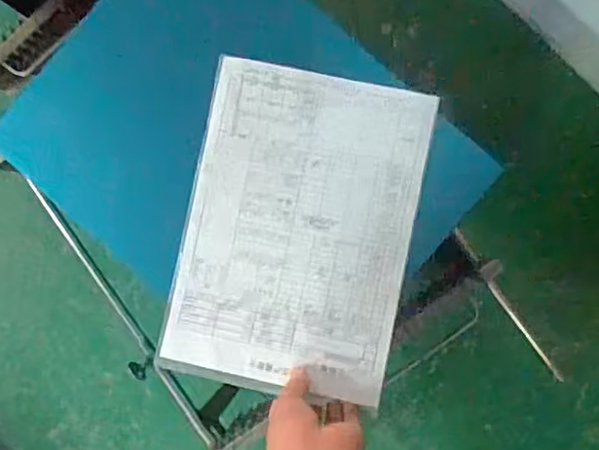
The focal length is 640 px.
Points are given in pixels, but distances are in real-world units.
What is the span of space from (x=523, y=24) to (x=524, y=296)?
1.342 feet

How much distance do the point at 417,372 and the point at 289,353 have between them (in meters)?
0.415

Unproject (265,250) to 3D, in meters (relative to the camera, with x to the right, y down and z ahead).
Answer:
(-0.033, 0.025, 0.624)

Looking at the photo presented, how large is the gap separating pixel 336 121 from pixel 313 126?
0.076ft

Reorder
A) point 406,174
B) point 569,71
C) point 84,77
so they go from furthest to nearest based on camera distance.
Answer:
point 569,71 > point 84,77 > point 406,174

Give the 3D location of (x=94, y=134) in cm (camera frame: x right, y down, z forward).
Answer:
(-22.5, -9.9, 70.4)

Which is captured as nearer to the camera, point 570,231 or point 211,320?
point 211,320

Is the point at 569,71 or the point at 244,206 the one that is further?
the point at 569,71

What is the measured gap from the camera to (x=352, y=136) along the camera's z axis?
608 millimetres

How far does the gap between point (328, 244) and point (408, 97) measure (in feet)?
0.515

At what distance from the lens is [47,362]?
1020 mm

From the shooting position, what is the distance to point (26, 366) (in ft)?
3.367

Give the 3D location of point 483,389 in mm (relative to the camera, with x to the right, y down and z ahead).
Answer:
(276, 246, 967)

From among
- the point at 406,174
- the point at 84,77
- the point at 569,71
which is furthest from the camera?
the point at 569,71

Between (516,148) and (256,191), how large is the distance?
534 mm

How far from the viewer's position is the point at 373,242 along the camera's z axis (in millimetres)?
608

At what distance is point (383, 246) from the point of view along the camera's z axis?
60.6 cm

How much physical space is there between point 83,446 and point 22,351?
0.589 feet

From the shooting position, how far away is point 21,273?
1.006 meters

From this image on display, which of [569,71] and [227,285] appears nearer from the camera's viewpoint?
[227,285]

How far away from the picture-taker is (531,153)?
985 mm

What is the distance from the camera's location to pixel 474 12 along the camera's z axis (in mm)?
941

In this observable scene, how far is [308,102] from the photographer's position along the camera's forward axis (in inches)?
24.10
